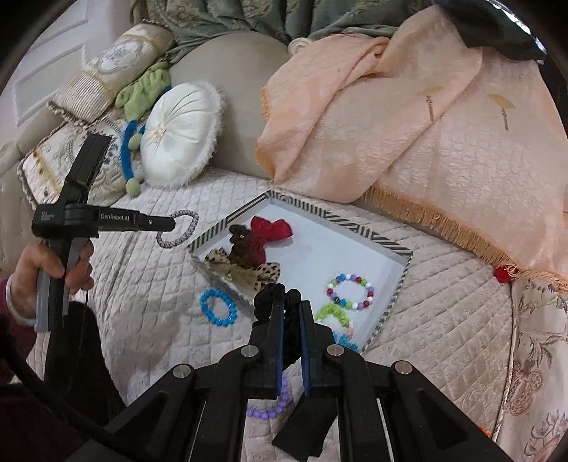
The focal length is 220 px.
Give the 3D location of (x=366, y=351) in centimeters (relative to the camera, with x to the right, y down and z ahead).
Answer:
(10.7, 13.2, 25.7)

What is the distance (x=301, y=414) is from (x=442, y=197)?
42.4cm

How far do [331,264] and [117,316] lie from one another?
39.9 cm

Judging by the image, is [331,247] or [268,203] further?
[268,203]

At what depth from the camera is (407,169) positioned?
1.139 feet

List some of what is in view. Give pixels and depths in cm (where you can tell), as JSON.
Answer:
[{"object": "white round cushion", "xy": [180, 133], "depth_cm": 52.0}, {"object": "blue bead bracelet", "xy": [217, 312]}, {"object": "black scrunchie", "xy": [271, 296]}, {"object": "peach fringed blanket", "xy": [408, 117], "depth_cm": 30.0}, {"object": "purple bead bracelet", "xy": [269, 409]}]

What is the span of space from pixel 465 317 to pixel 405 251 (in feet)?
0.535

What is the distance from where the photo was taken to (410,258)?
0.314m

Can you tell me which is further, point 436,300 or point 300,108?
point 300,108

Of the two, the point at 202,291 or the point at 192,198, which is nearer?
the point at 202,291

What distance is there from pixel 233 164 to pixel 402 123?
54.5cm

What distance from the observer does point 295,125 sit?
1.409ft

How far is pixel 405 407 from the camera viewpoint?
45 mm

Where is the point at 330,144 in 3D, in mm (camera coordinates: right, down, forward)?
(97, -233, 430)

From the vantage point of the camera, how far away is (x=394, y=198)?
393 mm

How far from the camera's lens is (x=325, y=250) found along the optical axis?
38.4 cm

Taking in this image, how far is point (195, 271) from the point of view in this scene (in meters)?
0.372

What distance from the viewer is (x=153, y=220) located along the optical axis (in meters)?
0.224
